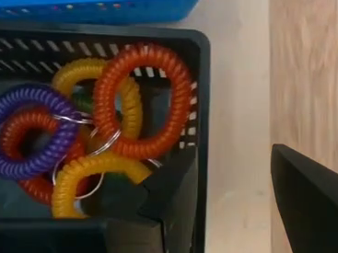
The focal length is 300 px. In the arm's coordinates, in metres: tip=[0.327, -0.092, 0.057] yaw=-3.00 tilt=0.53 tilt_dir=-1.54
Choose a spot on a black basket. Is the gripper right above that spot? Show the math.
Black basket: pixel (62, 134)
Spot straight below the gripper: (221, 158)
Offset right in the image ≈ -0.076 m
Offset up in the image ≈ 0.011 m
Image right, in the arm's axes = (cos(yaw), sin(yaw)) = (cos(-3.00), sin(-3.00)) = (-0.990, -0.141)
Image up, in the arm's axes = (-sin(yaw), cos(yaw)) = (0.141, -0.990)
Move = offset right × image right + offset up × image up = -0.076 × (-0.990, -0.141) + 0.011 × (0.141, -0.990) = (0.077, 0.000) m
New position = tip + move = (0.327, -0.092) + (0.077, 0.000) = (0.404, -0.092) m
Distance to move = √(0.077² + 0.000²) = 0.077 m
Lined up (within 0.02 m)? 0.077 ≥ 0.02, so no
